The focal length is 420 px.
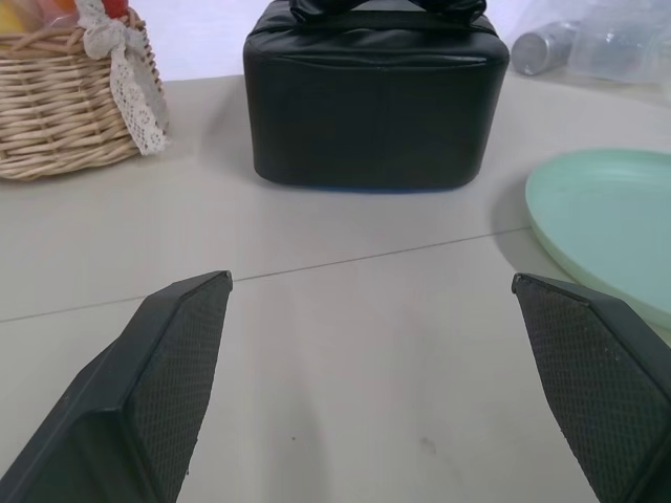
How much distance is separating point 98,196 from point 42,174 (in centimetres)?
6.5

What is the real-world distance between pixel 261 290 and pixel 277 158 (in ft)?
0.409

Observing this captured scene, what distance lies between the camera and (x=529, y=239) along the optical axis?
0.280m

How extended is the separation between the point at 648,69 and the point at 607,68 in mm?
48

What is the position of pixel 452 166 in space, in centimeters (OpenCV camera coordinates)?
(9.0, -6.7, 32.0)

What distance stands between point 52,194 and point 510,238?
0.353 meters

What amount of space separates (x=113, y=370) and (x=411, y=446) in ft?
0.467

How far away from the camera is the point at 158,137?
360 mm

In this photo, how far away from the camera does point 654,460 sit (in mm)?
60

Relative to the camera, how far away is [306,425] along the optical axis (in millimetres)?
180

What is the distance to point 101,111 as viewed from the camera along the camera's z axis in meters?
0.342

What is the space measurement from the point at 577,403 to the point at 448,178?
0.268 m

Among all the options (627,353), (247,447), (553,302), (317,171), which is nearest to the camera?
(627,353)

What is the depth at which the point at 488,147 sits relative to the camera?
1.274ft

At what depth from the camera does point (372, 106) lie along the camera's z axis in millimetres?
294

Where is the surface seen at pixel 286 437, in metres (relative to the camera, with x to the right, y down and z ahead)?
(-0.021, 0.079, 0.177)

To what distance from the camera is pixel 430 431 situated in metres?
0.175

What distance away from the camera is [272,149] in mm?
321

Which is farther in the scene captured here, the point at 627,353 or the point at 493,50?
the point at 493,50

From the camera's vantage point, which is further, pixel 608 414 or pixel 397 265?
pixel 397 265

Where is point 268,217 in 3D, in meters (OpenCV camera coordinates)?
(-0.049, -0.027, 0.310)

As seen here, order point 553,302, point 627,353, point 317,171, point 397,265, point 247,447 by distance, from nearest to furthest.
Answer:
point 627,353 → point 553,302 → point 247,447 → point 397,265 → point 317,171

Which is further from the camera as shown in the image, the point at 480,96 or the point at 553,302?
the point at 480,96
